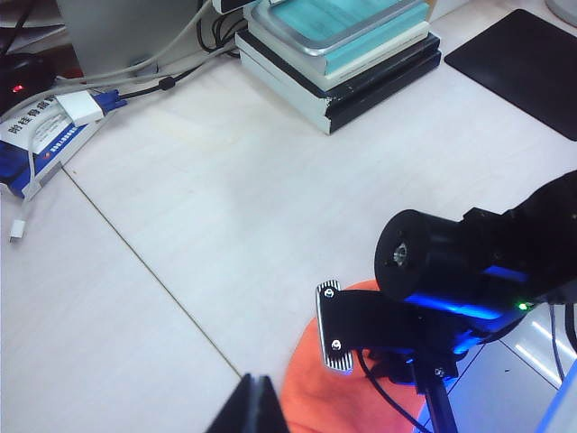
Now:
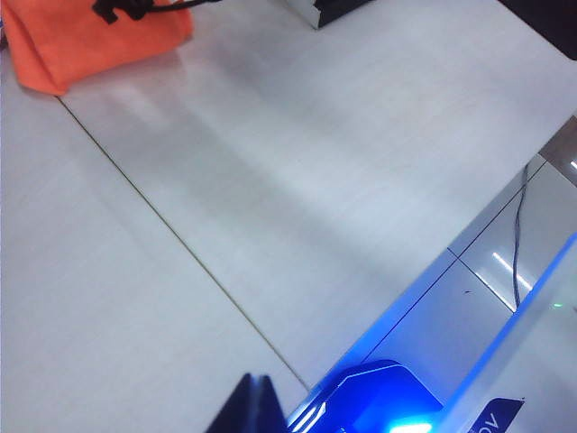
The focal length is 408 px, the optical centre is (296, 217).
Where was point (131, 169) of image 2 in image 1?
[165, 276]
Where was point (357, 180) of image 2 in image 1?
hidden
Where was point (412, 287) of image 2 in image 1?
hidden
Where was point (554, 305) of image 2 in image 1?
out of view
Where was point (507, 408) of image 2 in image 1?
out of view
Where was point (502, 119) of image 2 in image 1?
[513, 202]
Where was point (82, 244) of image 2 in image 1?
[120, 354]
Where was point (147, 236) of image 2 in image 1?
[180, 342]
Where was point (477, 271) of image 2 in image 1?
[516, 348]
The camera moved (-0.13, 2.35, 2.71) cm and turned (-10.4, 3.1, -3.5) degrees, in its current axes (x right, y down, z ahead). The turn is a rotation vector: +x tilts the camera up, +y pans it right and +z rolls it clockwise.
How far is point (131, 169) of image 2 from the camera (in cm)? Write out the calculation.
Same point in image 1: (165, 276)
Lens distortion: small
Without the rotation = (165, 276) rotated by (10.4, -3.1, 3.5) degrees = (140, 193)
Disparity in y = 193 − 169 = 24 px
Pixels from centre = 193 − 217 = -24 px
Depth = (focal length × move down − pixels from centre × move ahead) / disparity = (408 × 2.35 − (-24) × 2.71) / 24 = (958.8 − (-65.04)) / 24 = 1023.84 / 24 = 42.7 cm
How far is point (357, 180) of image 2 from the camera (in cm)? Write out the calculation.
Same point in image 1: hidden, so can't triangulate
Estimated depth ≈ 48.1 cm
